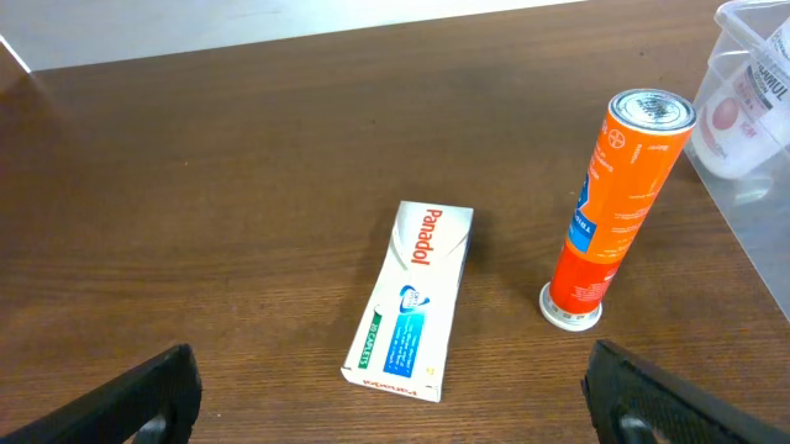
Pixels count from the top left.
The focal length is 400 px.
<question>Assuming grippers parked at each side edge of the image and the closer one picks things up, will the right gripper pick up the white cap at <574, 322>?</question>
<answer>yes</answer>
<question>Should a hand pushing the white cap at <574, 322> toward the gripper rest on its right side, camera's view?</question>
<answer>yes</answer>
